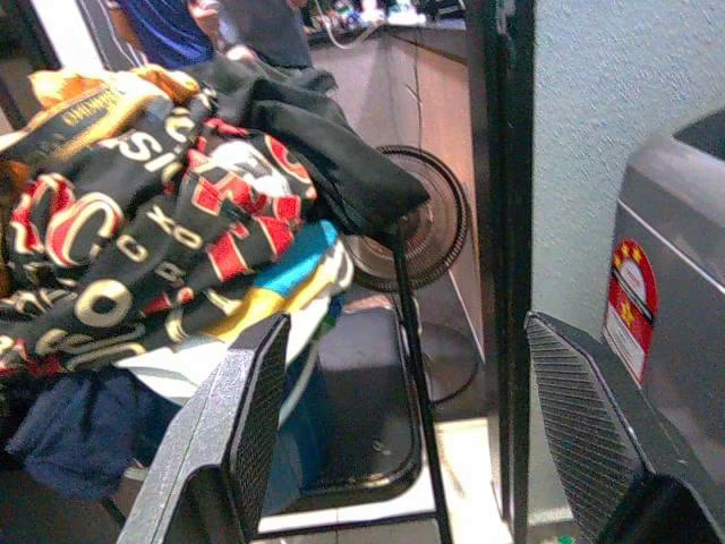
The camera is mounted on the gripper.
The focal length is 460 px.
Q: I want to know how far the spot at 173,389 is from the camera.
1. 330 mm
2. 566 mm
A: 1. 330 mm
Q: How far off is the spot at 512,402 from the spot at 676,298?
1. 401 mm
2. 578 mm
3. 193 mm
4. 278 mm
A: 1. 401 mm
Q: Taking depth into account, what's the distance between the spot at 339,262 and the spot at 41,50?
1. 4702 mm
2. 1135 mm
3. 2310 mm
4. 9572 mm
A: 2. 1135 mm
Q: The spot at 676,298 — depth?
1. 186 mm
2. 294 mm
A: 2. 294 mm
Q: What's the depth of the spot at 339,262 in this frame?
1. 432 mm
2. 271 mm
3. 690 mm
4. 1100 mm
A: 1. 432 mm
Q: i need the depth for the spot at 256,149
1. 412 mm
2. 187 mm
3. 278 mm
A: 1. 412 mm
